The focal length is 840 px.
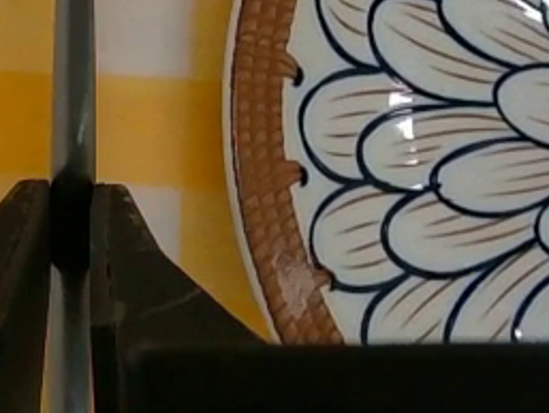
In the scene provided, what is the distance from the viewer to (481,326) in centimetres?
18.9

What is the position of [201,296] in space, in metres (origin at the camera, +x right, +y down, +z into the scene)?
(-0.008, 0.010, 0.094)

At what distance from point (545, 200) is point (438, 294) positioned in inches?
1.17

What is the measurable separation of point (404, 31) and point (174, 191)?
0.205 feet

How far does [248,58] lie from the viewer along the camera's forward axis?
0.163 m

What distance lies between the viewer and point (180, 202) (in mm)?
196

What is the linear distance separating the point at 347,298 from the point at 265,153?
0.113ft

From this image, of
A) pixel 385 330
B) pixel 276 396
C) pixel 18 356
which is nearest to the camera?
pixel 276 396

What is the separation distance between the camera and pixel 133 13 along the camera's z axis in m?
0.192

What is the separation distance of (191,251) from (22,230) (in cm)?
8.6

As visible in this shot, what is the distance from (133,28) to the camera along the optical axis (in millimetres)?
192

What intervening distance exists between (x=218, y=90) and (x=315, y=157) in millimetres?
31

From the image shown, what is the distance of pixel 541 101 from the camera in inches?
7.38

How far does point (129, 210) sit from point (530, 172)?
0.098 meters

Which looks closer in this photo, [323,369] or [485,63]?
[323,369]

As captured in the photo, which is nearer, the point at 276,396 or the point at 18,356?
the point at 276,396

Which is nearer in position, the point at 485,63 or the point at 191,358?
the point at 191,358

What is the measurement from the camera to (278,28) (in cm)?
16.6

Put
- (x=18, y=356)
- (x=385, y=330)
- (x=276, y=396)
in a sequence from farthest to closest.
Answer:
(x=385, y=330) > (x=18, y=356) > (x=276, y=396)

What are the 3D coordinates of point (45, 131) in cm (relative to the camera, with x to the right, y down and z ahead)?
(-5.4, -1.7, 19.3)

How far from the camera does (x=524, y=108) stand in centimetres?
18.8

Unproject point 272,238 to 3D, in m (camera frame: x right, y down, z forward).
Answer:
(-0.001, 0.006, 0.169)

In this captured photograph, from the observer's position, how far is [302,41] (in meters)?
0.172
